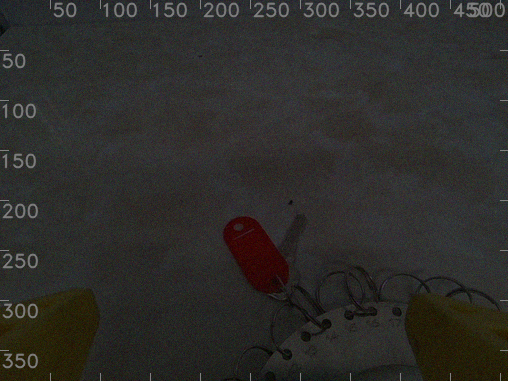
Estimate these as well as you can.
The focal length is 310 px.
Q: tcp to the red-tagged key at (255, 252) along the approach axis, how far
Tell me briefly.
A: The red-tagged key at (255, 252): 6.9 centimeters.
